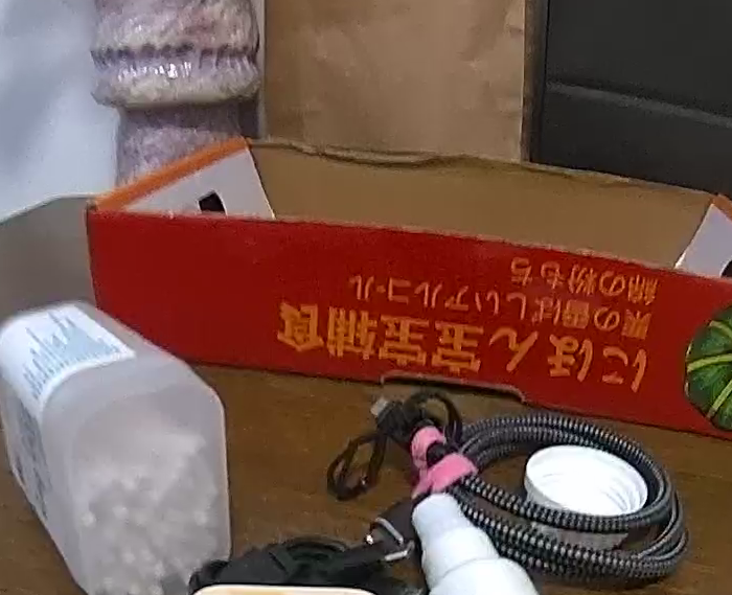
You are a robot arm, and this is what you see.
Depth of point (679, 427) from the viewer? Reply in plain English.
Point (679, 427) has a depth from the camera of 12.4 inches.
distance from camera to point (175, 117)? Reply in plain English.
From the look of it, point (175, 117) is 22.9 inches from the camera.
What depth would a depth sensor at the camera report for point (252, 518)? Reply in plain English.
The picture puts point (252, 518) at a depth of 9.3 inches.
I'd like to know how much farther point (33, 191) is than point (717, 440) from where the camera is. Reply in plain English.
Point (33, 191) sits deeper in the scene than point (717, 440), by 17.6 inches.
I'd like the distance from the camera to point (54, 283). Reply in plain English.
The range from the camera to point (54, 283) is 18.0 inches.
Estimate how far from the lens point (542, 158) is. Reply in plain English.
Relative to the camera, point (542, 158) sits at a depth of 20.7 inches.
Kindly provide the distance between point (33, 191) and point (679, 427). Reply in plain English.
distance from point (33, 191) to point (679, 427) is roughly 26.4 inches
